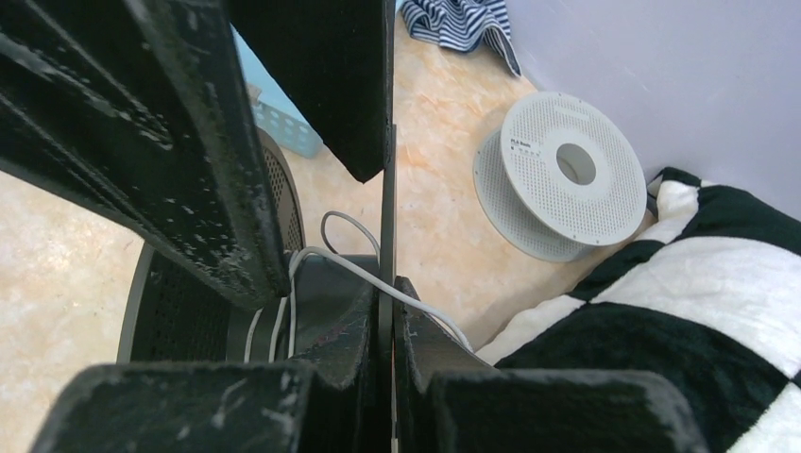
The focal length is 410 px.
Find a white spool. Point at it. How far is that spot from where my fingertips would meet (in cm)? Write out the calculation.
Where the fingertips would meet: at (389, 285), depth ≈ 14.9 cm
White spool: at (560, 179), depth ≈ 45.0 cm
Forward = object depth − fingertip depth = 45.0 − 14.9 = 30.1 cm
Right of the fingertips ≈ 18.0 cm
Down from the fingertips ≈ -7.5 cm
Total distance = √(forward² + right² + down²) = √(30.1² + 18.0² + (-7.5)²) = 35.9 cm
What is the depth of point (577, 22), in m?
0.543
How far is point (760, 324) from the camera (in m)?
0.291
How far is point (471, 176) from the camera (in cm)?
49.8
